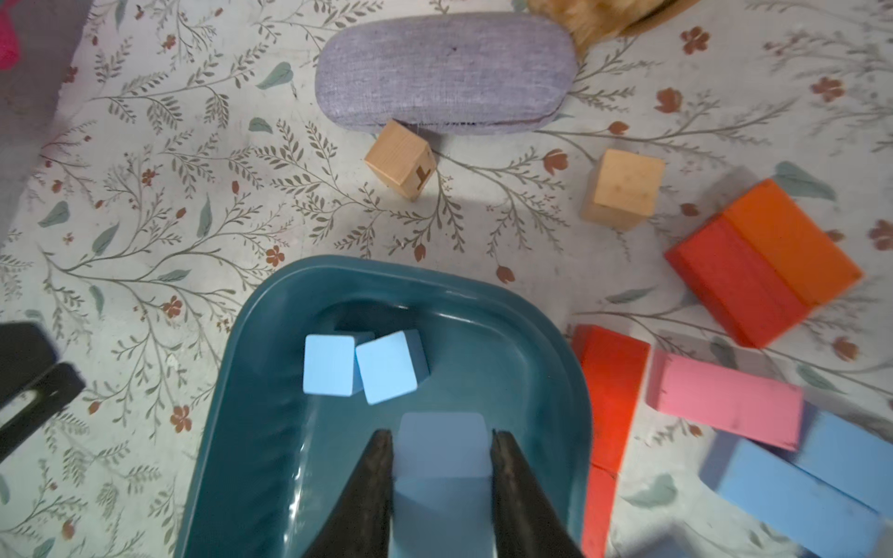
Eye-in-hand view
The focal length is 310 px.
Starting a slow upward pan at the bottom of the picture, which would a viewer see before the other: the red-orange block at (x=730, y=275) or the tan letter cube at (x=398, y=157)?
the red-orange block
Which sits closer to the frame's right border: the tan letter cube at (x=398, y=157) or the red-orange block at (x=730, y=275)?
the red-orange block
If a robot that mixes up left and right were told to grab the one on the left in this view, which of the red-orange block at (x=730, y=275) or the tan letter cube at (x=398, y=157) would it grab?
the red-orange block
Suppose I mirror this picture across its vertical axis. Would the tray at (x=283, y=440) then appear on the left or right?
right
